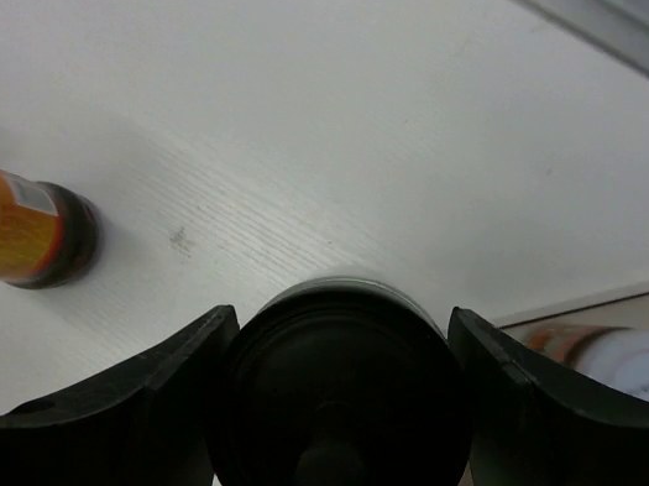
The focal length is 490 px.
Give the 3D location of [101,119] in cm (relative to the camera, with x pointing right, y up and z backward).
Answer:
(-14.7, 8.2, -32.7)

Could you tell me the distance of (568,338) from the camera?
23.7 centimetres

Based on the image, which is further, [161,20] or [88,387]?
[161,20]

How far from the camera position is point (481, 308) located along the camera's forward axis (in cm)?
30.1

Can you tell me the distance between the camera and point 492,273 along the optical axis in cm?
30.3

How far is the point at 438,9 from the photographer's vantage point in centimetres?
32.8

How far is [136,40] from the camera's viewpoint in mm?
334

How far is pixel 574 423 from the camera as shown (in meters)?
0.063

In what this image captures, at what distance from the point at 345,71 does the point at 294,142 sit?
2.35 inches

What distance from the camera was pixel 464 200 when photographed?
0.310 m

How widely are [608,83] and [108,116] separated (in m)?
0.334

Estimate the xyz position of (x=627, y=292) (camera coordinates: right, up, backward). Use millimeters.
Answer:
(191, -31, -297)

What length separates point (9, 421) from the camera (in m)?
0.061

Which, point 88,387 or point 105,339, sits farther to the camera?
point 105,339

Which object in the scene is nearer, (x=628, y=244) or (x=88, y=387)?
(x=88, y=387)

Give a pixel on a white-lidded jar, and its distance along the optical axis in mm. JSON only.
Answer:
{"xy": [643, 367], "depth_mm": 199}

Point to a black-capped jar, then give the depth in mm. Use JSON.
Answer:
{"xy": [340, 412], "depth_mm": 100}

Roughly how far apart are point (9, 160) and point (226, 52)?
0.526 ft

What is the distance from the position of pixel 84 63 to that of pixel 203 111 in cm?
8.9
